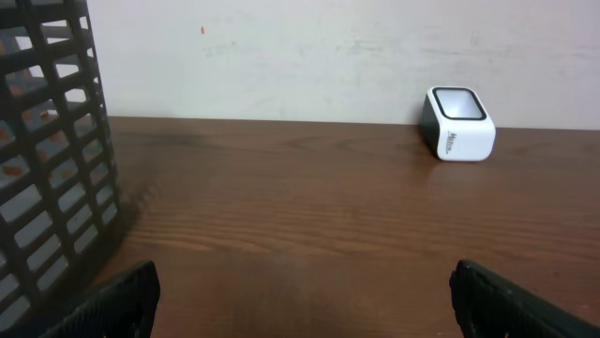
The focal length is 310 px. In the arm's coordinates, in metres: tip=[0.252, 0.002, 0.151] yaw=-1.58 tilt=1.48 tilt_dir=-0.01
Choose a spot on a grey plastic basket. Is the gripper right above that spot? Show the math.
Grey plastic basket: at (59, 188)
Going straight down, the gripper lands: below the picture
Offset right in the picture: about -0.178 m
Offset up in the picture: about 0.119 m
Picture right, in the arm's axes = (cos(yaw), sin(yaw)) = (cos(-1.58), sin(-1.58)) = (-0.009, -1.000)
Picture up, in the arm's axes = (-sin(yaw), cos(yaw)) = (1.000, -0.009)
Move = offset right * picture right + offset up * picture up = -0.178 * (-0.009, -1.000) + 0.119 * (1.000, -0.009) = (0.121, 0.177) m
Goal = tip + move = (0.252, 0.002) + (0.121, 0.177) = (0.373, 0.179) m
Distance to move = sqrt(0.121^2 + 0.177^2) = 0.214 m
Lined up (within 0.02 m)? 0.214 >= 0.02, so no
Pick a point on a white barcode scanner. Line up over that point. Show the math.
White barcode scanner: at (457, 125)
Going straight down, the gripper lands: below the picture
Offset right in the picture: about 0.239 m
Offset up in the picture: about 0.368 m
Picture right, in the arm's axes = (cos(yaw), sin(yaw)) = (cos(-1.58), sin(-1.58)) = (-0.009, -1.000)
Picture up, in the arm's axes = (-sin(yaw), cos(yaw)) = (1.000, -0.009)
Move = offset right * picture right + offset up * picture up = 0.239 * (-0.009, -1.000) + 0.368 * (1.000, -0.009) = (0.366, -0.242) m
Goal = tip + move = (0.252, 0.002) + (0.366, -0.242) = (0.618, -0.240) m
Distance to move = sqrt(0.366^2 + (-0.242)^2) = 0.439 m
Already lined up (within 0.02 m)? 0.439 >= 0.02, so no
